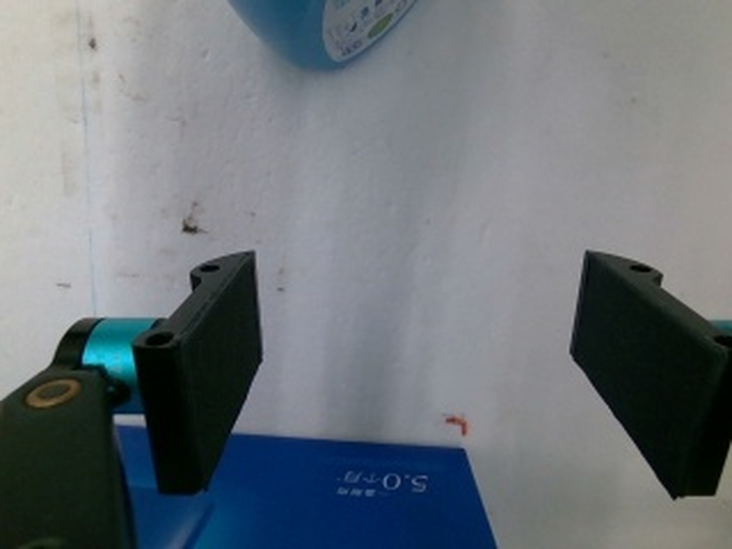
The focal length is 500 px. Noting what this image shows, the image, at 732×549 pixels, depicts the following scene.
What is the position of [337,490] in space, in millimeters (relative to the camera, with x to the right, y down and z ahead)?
(-10, 76, 175)

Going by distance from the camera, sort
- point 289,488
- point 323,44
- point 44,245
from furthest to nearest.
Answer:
1. point 44,245
2. point 289,488
3. point 323,44

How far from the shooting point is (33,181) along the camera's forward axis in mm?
196

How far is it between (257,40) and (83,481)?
0.172 m

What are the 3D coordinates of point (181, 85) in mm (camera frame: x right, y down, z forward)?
(-70, -72, 189)

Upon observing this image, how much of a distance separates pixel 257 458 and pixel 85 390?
0.140 meters

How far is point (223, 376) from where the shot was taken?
0.087m

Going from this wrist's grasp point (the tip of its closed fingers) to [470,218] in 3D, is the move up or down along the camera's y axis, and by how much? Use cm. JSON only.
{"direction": "up", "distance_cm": 3.0}

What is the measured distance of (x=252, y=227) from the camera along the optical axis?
0.648 feet

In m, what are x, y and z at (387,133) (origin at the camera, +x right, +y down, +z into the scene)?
(0.008, -0.054, 0.191)

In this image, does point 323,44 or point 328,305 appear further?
point 328,305

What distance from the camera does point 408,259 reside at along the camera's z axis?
0.651 ft

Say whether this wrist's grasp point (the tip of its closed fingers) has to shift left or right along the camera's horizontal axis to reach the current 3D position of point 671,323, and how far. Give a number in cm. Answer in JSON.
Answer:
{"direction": "right", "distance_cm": 3.7}

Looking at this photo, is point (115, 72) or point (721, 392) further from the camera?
point (115, 72)

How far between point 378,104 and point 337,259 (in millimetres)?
62

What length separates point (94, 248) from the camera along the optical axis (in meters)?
0.200

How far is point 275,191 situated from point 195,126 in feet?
0.127

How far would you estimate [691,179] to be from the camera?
0.191 metres

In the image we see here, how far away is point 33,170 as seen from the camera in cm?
19.5

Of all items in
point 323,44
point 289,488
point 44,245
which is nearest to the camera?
point 323,44

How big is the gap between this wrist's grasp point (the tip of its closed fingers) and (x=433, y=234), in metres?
0.088

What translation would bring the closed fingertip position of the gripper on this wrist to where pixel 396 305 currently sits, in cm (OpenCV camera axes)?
(0.1, 0.5, 8.8)

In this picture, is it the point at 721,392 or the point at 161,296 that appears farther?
the point at 161,296

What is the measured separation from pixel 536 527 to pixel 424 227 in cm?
14.2

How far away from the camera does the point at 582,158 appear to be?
0.191 m

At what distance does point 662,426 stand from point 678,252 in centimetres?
14.4

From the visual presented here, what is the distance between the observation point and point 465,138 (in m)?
0.190
